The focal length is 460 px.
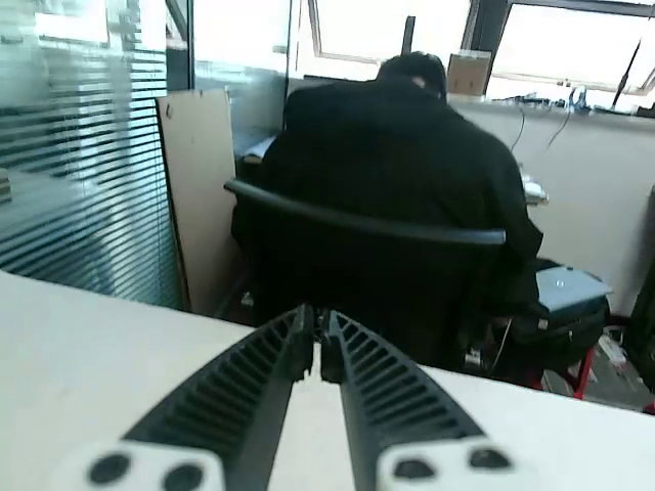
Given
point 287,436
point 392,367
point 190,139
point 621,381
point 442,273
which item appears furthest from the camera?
point 621,381

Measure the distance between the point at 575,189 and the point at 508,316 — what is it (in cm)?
152.3

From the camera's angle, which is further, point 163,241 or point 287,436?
point 163,241

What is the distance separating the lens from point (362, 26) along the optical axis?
2131 mm

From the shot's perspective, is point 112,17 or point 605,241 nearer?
point 112,17

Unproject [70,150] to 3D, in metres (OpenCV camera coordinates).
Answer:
(-0.575, -0.204, 0.995)

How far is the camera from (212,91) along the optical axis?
4.716 feet

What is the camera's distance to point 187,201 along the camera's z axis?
4.296 feet

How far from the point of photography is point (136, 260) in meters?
1.259

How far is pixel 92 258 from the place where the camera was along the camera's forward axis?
3.629 ft

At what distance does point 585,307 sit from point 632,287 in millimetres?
1092

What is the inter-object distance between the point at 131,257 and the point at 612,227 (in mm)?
2083

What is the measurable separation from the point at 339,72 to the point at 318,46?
15.0cm

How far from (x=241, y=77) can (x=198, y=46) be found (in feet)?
1.032

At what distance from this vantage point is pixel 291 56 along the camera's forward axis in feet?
6.949

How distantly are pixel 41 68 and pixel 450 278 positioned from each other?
0.864 m

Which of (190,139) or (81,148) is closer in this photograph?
(81,148)

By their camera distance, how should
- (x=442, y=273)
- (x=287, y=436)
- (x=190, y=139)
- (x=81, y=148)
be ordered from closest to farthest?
1. (x=287, y=436)
2. (x=442, y=273)
3. (x=81, y=148)
4. (x=190, y=139)

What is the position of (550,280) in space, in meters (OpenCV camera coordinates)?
(0.682, 0.113, 1.488)

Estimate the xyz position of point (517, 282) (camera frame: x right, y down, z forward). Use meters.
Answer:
(0.350, 0.072, 0.901)

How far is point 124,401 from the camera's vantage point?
0.538m

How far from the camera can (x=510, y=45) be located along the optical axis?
2.075 m

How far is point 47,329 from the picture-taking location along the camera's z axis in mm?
639
